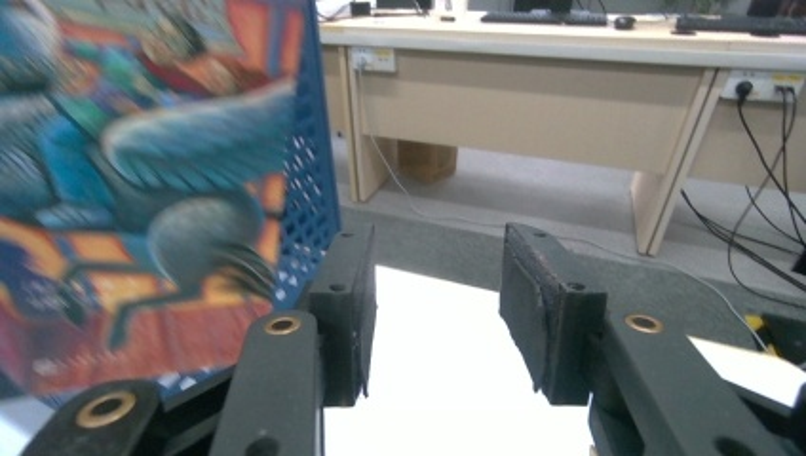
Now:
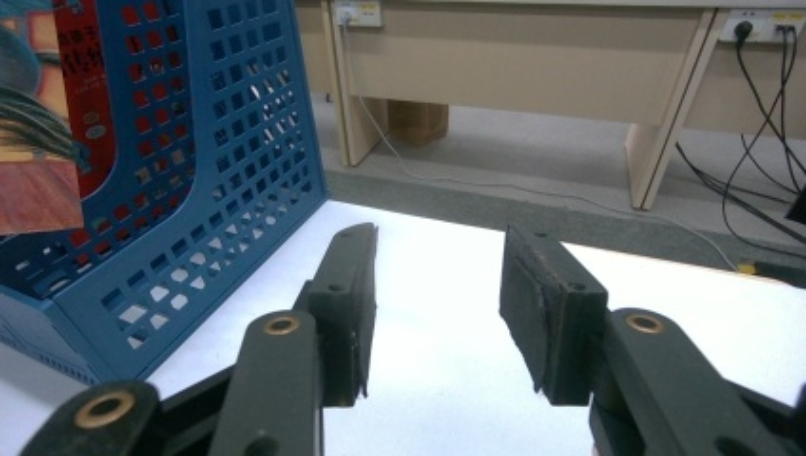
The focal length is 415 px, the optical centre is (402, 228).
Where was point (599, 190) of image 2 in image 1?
[605, 234]
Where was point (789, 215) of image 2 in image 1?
[797, 268]
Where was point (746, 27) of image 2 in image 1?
[746, 86]
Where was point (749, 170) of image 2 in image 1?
[755, 219]
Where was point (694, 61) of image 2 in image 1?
[697, 115]
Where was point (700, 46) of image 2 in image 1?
[702, 102]
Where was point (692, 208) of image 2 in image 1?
[698, 255]
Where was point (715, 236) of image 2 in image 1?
[721, 285]
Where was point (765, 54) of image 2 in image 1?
[765, 111]
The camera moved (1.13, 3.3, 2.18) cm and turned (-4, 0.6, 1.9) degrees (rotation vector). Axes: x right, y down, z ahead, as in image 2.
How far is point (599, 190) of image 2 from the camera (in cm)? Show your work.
Match in image 1: (605, 234)
Lens distortion: small
With the camera's turn undone = (605, 234) rotated by (4, -0.6, -1.9) degrees = (600, 198)
Shift in y = 198 - 190 = 8 px, too small to triangulate
Depth ~ 165.4 cm
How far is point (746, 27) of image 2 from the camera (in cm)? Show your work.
Match in image 1: (746, 86)
Lens distortion: small
With the camera's turn undone = (746, 86) rotated by (4, -0.6, -1.9) degrees = (743, 43)
Shift in y = 43 - 27 = 16 px
Pixels from centre = 43 - 228 = -185 px
Depth = (focal length * move down - pixels from centre * move ahead) / shift = (415 * 3.3 - (-185) * 2.18) / 16 = (1369.5 - (-403.3)) / 16 = 1772.8 / 16 = 110.8 cm
